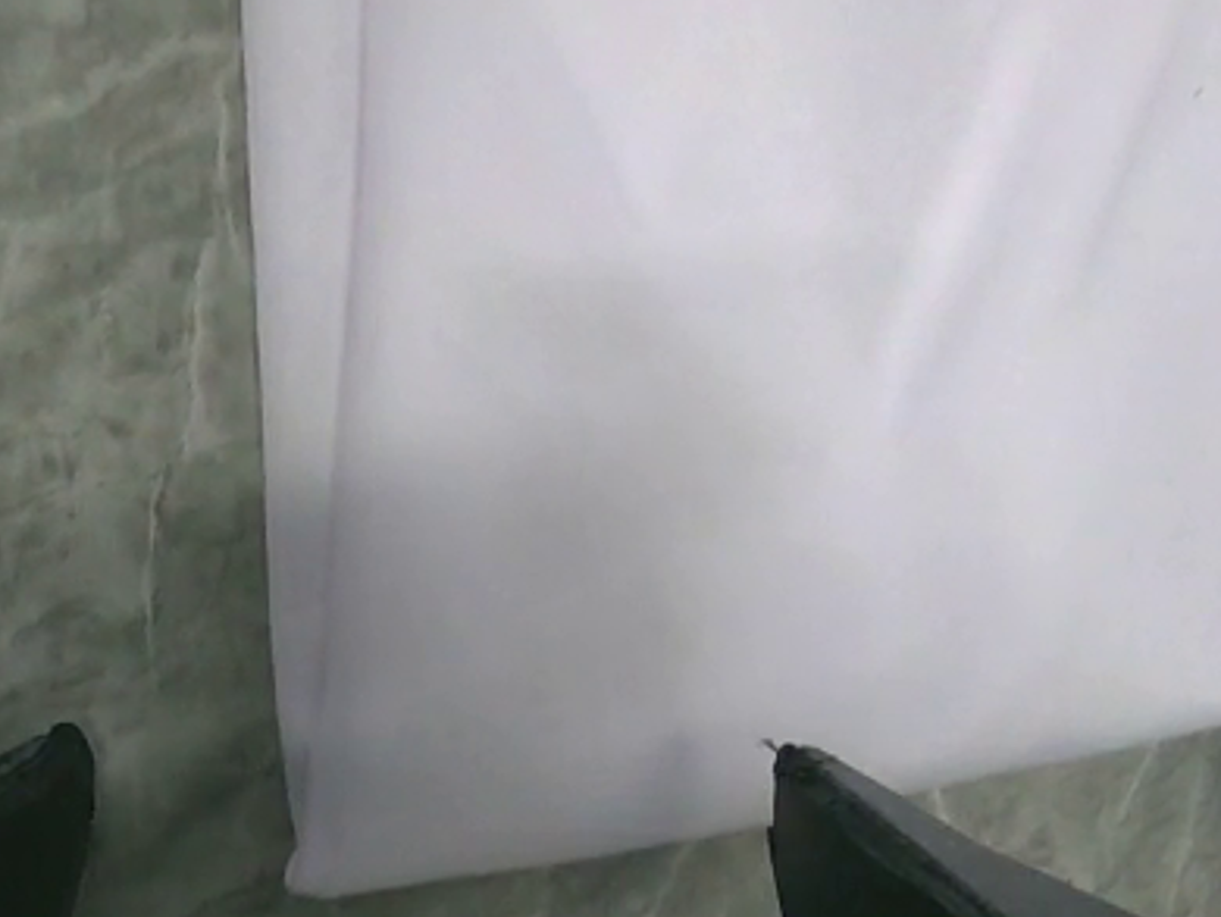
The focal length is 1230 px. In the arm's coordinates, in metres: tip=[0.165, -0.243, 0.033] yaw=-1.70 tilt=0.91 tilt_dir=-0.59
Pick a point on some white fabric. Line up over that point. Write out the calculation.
White fabric: pixel (821, 317)
Going straight down, the gripper lands at: (347, 736)
Error right in the image ~ 0.076 m
Error up in the image ~ 0.061 m
Image right, in the arm's axes = (cos(yaw), sin(yaw)) = (cos(-1.70), sin(-1.70)) = (-0.129, -0.992)
Image up, in the arm's axes = (-sin(yaw), cos(yaw)) = (0.992, -0.129)
Move = error right * image right + error up * image up = 0.076 * (-0.129, -0.992) + 0.061 * (0.992, -0.129) = (0.051, -0.083) m
Target = tip + move = (0.165, -0.243) + (0.051, -0.083) = (0.216, -0.326) m
Distance to move = sqrt(0.051**2 + (-0.083)**2) = 0.097 m
Lined up to begin with (within 0.02 m)? 0.097 >= 0.02, so no
